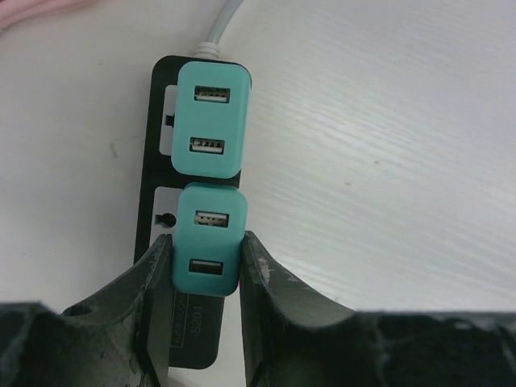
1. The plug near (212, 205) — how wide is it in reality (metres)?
approx. 0.024 metres
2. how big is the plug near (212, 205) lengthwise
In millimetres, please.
approx. 41 millimetres
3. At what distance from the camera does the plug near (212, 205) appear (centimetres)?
approx. 12.8 centimetres
